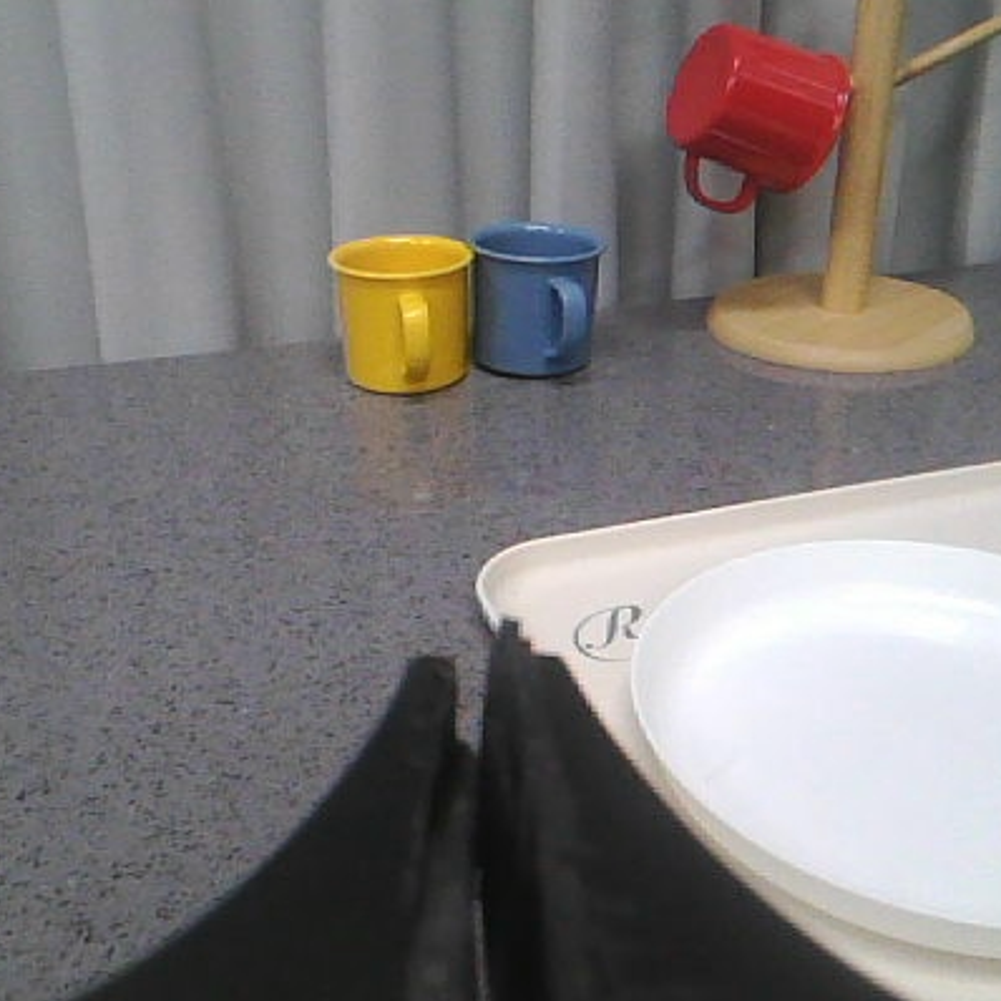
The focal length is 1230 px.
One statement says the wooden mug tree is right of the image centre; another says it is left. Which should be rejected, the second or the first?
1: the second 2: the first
1
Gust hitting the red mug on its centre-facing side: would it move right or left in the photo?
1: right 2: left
1
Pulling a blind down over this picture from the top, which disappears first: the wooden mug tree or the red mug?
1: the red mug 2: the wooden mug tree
1
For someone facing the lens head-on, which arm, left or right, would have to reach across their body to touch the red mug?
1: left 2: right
2
